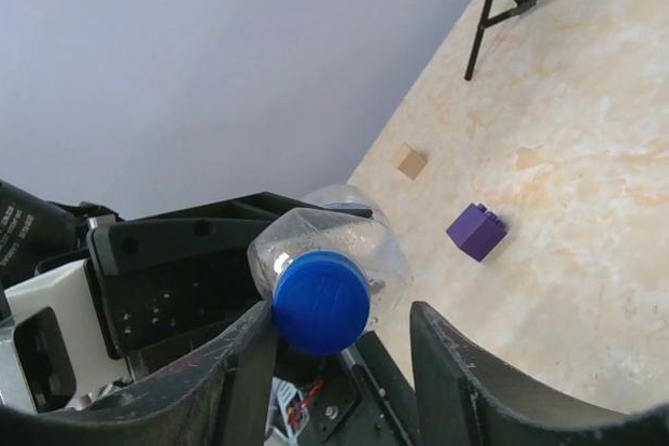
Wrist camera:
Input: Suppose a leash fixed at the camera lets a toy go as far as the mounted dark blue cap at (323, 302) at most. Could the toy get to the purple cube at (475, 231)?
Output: no
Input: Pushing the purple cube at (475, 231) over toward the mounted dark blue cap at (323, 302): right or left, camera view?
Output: left
